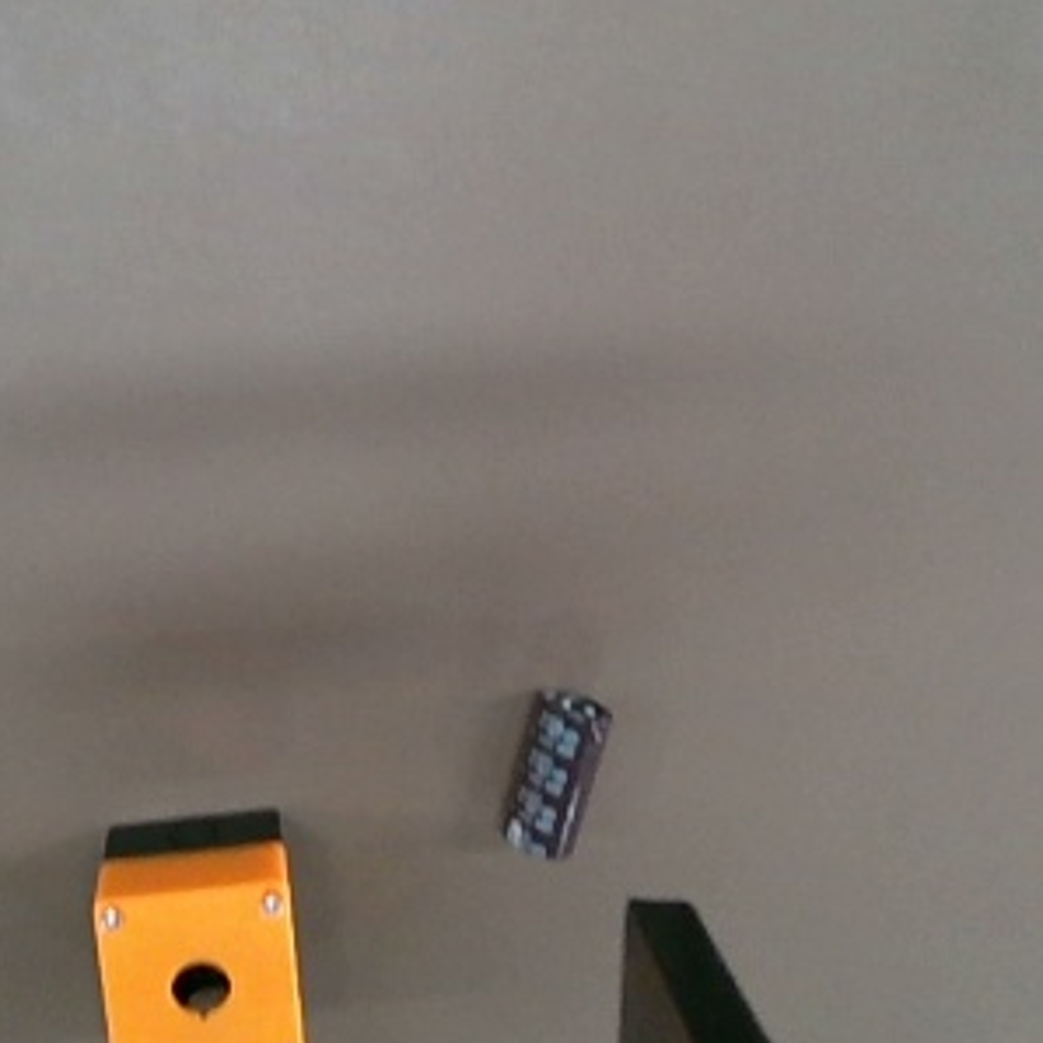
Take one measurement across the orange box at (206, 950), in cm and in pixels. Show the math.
Actual span ~ 7.2 cm
Edge pixels: (98, 962), (293, 941)
Apparent span = sqrt((293 - 98)**2 + (962 - 941)**2) = 196 px
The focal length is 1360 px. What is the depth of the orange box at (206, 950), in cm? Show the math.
Depth = focal length * actual span / apparent span = 1360 * 7.2 / 196 = 50.0 cm
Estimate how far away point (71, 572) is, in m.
0.53
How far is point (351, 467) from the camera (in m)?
0.53
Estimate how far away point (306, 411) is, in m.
0.53
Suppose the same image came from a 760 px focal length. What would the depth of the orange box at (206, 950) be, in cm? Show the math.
Depth = focal length * actual span / apparent span = 760 * 7.2 / 196 = 27.9 cm
